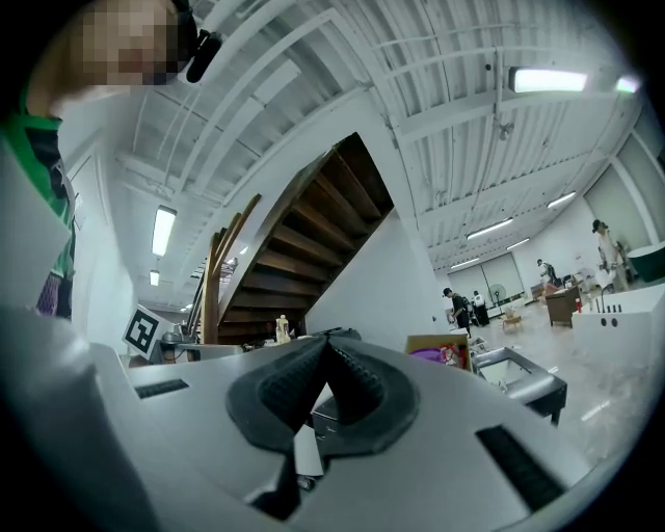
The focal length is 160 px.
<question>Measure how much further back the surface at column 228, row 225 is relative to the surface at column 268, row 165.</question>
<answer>0.57 meters.</answer>
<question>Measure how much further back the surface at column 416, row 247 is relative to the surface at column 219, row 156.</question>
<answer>1.16 meters.</answer>
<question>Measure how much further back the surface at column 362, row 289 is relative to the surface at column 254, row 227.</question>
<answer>0.28 meters.</answer>
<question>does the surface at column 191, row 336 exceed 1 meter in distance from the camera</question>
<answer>Yes.</answer>
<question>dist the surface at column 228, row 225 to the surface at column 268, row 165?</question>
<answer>0.98 meters.</answer>
